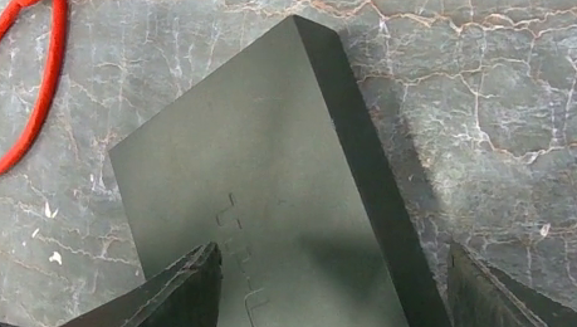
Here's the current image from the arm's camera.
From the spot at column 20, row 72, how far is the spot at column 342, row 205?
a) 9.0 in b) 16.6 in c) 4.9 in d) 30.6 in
a) 9.0 in
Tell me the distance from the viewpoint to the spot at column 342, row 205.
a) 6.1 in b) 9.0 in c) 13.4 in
a) 6.1 in
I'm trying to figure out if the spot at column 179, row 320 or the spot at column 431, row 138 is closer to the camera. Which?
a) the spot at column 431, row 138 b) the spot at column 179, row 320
b) the spot at column 179, row 320
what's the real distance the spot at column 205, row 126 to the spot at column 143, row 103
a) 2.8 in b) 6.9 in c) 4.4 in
a) 2.8 in
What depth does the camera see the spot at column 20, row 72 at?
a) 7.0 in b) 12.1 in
b) 12.1 in
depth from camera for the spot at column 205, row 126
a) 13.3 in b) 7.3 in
b) 7.3 in
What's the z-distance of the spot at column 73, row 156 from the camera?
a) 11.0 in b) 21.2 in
a) 11.0 in
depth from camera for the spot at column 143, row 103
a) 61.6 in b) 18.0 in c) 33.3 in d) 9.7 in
d) 9.7 in
